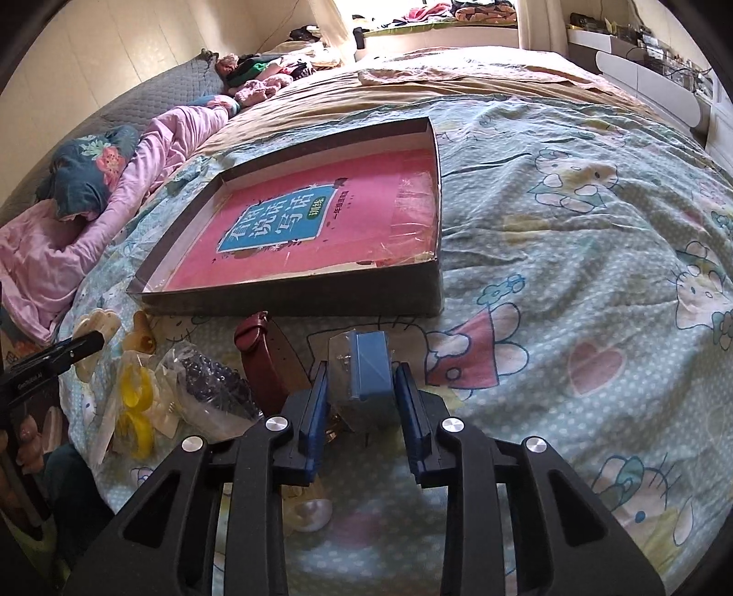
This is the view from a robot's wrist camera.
What distance separates the surface at (x=324, y=460) from the camera?
A. 18 cm
B. 12 cm
C. 29 cm
B.
Say the depth of the surface at (x=154, y=333).
A. 22 cm
B. 40 cm
C. 74 cm
D. 135 cm
A.
Estimate the camera's range to the surface at (x=219, y=168).
A. 29 cm
B. 51 cm
B.
